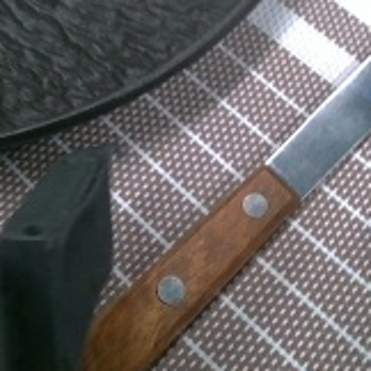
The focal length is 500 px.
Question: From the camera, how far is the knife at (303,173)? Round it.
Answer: About 12 cm.

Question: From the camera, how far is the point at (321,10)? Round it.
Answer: About 14 cm.

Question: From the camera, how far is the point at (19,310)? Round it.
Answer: About 7 cm.

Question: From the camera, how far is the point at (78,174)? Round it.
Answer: About 9 cm.

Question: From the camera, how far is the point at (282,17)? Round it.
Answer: About 14 cm.

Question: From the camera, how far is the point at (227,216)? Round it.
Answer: About 12 cm.

